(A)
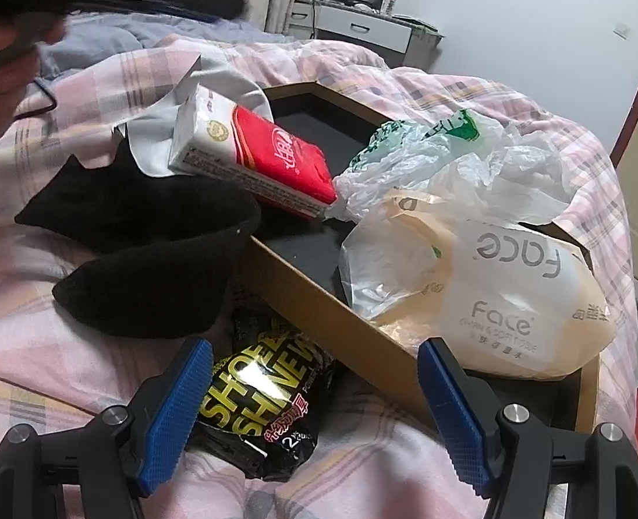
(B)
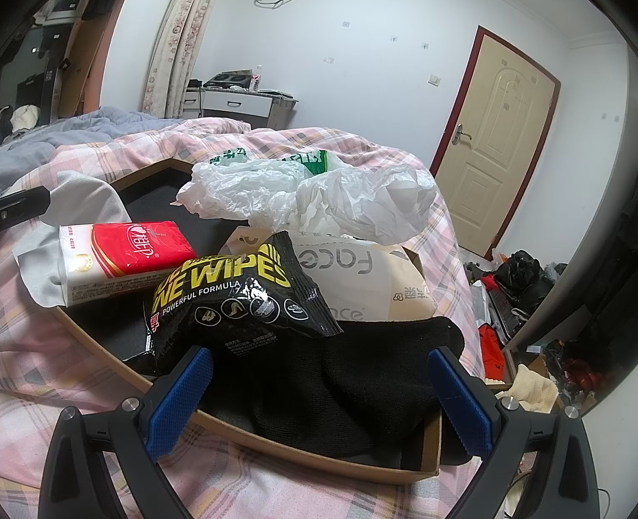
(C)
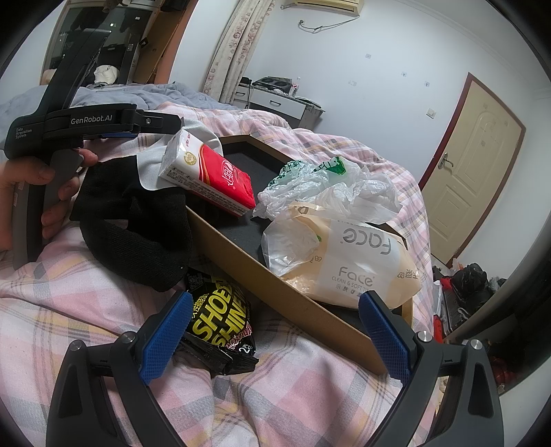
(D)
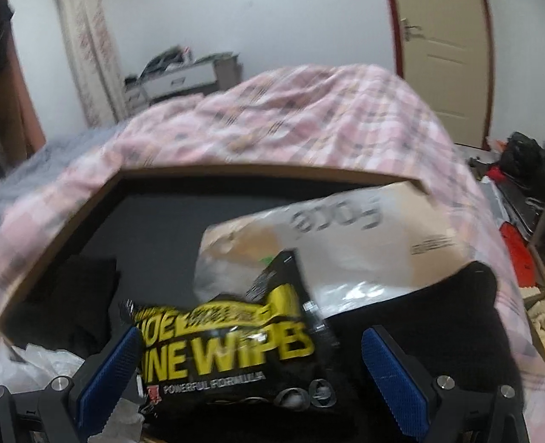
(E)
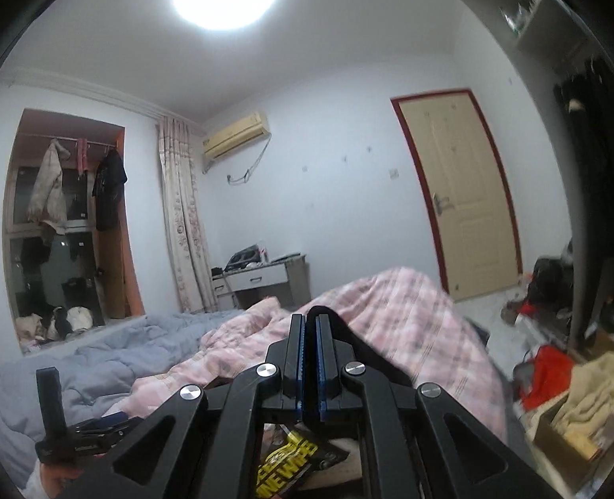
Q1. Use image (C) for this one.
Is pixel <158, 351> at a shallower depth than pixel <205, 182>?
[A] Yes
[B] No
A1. [A]

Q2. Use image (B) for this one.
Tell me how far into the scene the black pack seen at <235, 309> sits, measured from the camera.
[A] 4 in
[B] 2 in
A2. [A]

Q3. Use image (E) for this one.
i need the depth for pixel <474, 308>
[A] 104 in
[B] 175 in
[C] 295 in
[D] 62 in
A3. [D]

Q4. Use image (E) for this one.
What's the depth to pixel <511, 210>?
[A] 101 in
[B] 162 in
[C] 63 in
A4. [C]

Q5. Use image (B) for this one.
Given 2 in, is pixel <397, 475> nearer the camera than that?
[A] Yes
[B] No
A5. [B]

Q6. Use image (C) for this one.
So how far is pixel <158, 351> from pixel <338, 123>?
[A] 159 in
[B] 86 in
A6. [B]

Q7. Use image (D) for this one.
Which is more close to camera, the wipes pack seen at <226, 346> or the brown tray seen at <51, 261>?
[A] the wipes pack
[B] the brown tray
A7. [A]

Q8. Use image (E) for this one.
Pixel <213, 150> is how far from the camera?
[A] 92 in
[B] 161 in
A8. [A]

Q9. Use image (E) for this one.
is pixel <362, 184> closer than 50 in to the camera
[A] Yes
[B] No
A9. [B]

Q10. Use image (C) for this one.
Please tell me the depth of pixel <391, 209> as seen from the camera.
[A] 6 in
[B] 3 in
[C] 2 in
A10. [A]

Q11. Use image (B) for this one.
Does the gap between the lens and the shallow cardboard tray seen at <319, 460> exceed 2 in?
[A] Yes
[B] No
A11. [A]

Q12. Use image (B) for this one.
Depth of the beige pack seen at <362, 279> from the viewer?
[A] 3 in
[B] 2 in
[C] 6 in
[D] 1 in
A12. [C]

